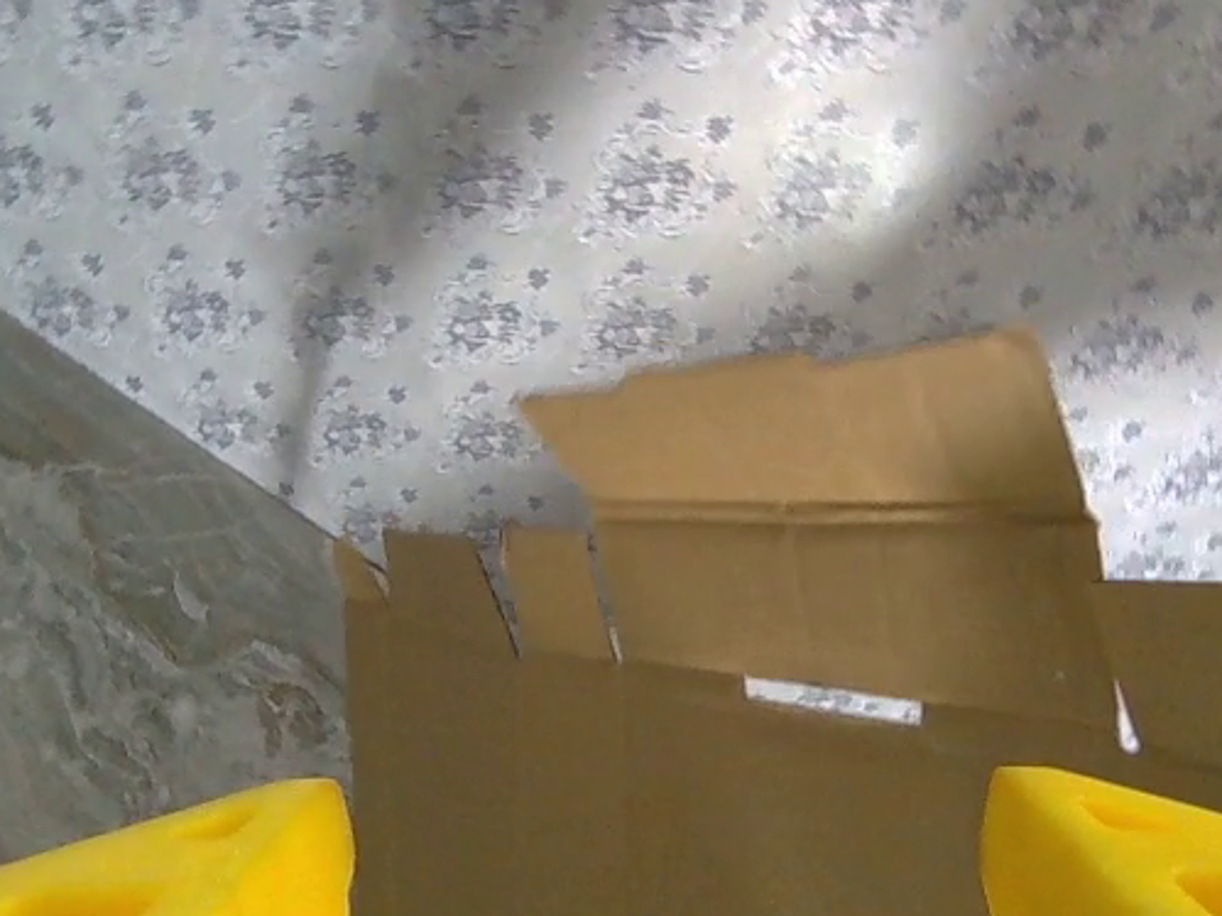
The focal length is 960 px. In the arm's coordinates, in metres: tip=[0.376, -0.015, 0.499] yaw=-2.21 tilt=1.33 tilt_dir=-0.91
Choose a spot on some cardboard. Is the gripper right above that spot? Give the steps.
Cardboard: at (623, 853)
Spot straight below the gripper: left of the image
Gap right in the image ≈ 0.176 m
Gap up in the image ≈ 0.097 m
Image right, in the arm's axes = (cos(yaw), sin(yaw)) = (cos(-2.21), sin(-2.21)) = (-0.597, -0.803)
Image up, in the arm's axes = (-sin(yaw), cos(yaw)) = (0.803, -0.597)
Move = gap right × image right + gap up × image up = 0.176 × (-0.597, -0.803) + 0.097 × (0.803, -0.597) = (-0.027, -0.199) m
Goal = tip + move = (0.376, -0.015) + (-0.027, -0.199) = (0.349, -0.214) m
Distance to move = √((-0.027)² + (-0.199)²) = 0.201 m
Lined up (within 0.02 m)? 0.201 ≥ 0.02, so no
